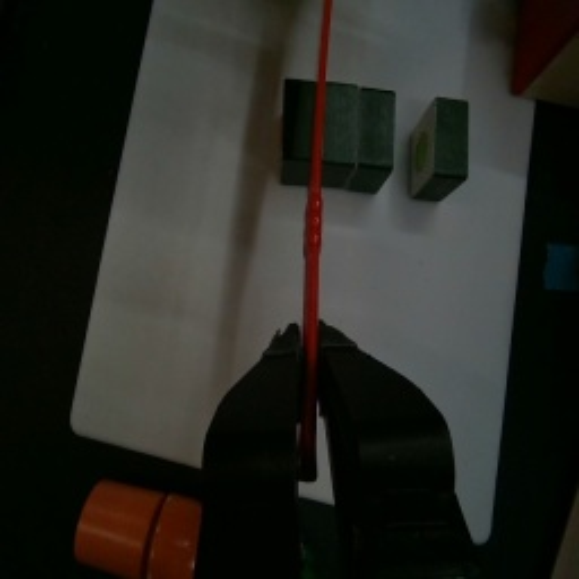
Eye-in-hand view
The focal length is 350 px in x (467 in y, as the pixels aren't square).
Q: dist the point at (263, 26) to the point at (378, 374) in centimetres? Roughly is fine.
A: around 24 cm
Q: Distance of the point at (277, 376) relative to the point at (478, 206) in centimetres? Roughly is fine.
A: around 22 cm
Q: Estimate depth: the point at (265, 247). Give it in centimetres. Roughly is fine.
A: around 25 cm
